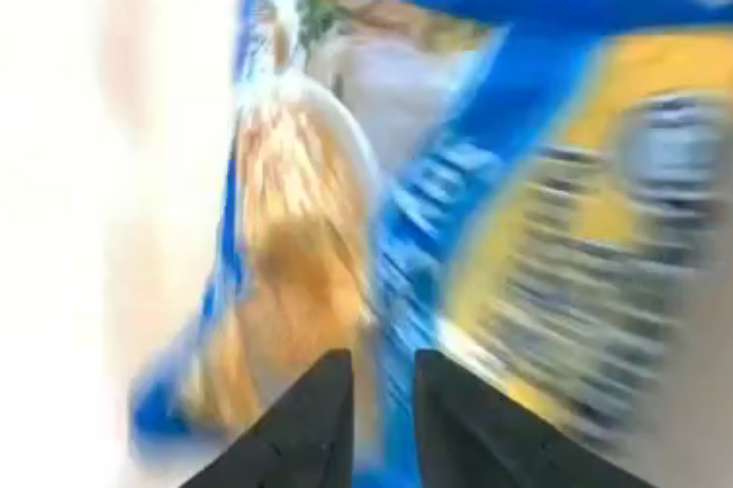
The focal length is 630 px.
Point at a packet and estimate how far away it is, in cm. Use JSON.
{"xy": [490, 125], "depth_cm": 13.6}
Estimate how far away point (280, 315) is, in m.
0.16
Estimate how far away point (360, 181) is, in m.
0.15
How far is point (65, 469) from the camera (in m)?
0.20
